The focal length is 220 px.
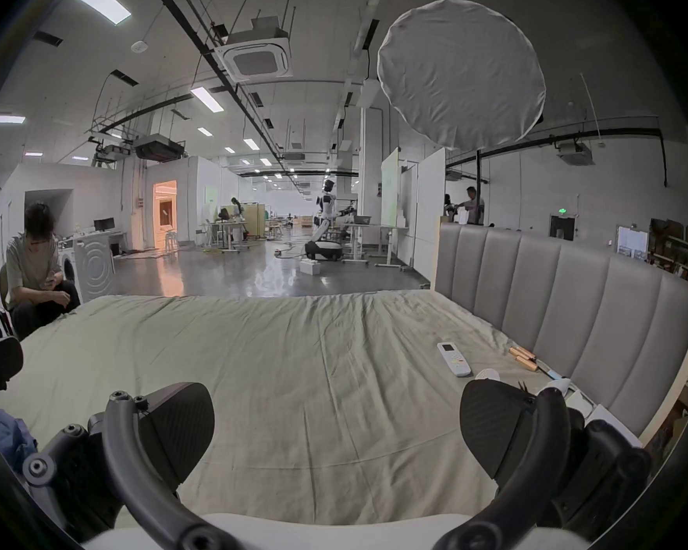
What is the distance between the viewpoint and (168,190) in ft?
17.39

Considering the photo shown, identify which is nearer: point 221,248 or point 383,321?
point 383,321

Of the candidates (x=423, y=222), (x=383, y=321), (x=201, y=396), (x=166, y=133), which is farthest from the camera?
(x=166, y=133)

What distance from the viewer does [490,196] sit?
7144 millimetres

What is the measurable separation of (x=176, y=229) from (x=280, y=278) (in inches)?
203.26

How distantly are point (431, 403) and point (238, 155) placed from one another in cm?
837.3

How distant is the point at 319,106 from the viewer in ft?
18.19

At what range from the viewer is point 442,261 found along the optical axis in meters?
0.99

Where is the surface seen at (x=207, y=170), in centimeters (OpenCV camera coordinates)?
(-437.7, -338.3, 572.6)

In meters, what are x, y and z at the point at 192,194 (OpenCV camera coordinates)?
(-4.577, -2.453, 5.400)

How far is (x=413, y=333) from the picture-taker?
0.67m

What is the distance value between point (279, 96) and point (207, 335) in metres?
7.21

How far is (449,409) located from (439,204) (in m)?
2.58

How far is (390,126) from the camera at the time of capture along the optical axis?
5214mm

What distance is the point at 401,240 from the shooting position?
4079 millimetres

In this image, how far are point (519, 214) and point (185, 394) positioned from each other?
8.60 m

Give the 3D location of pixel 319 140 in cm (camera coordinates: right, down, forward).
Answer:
(-83.3, -463.7, 671.7)

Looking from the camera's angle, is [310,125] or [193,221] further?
[310,125]

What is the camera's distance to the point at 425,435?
309mm

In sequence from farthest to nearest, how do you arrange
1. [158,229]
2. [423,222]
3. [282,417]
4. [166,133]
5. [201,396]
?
[158,229]
[166,133]
[423,222]
[282,417]
[201,396]

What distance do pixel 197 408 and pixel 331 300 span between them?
0.88m

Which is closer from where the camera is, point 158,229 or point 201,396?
point 201,396

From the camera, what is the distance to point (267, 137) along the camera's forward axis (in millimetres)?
6363
